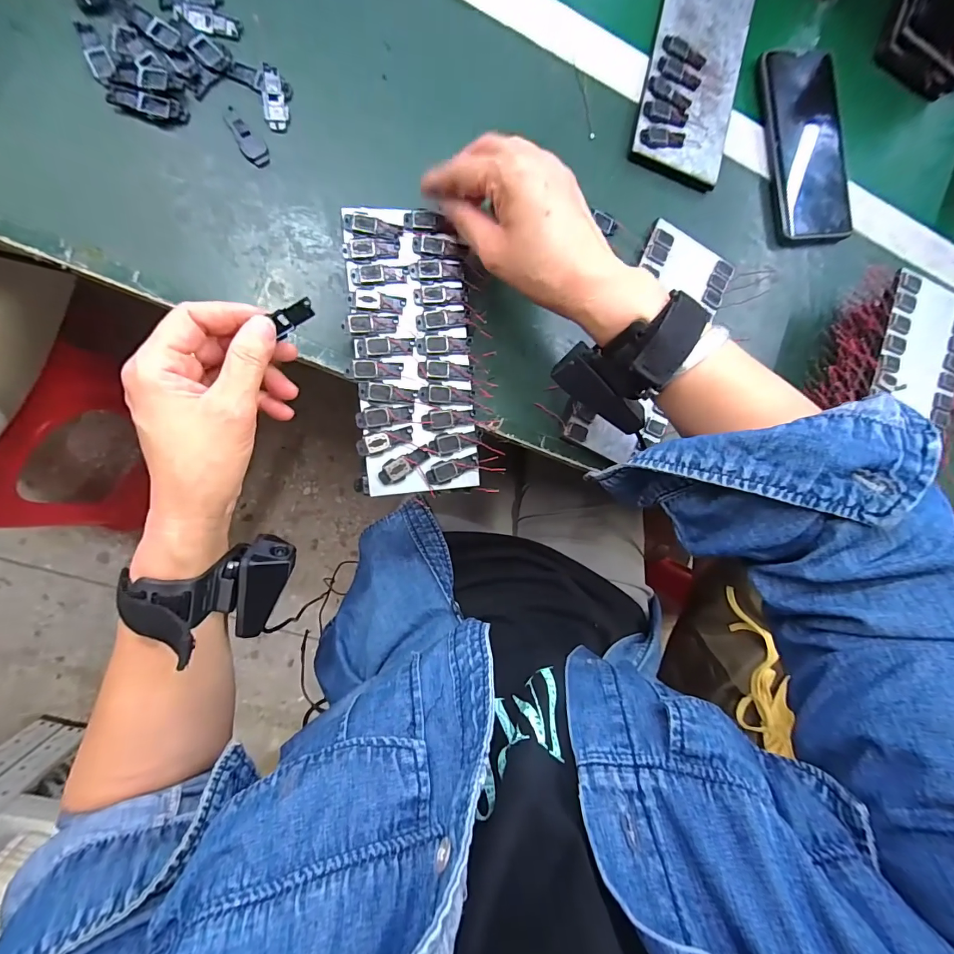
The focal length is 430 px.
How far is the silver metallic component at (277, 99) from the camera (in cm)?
29.9
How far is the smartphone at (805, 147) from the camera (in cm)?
37.8
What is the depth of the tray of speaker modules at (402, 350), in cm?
31.5
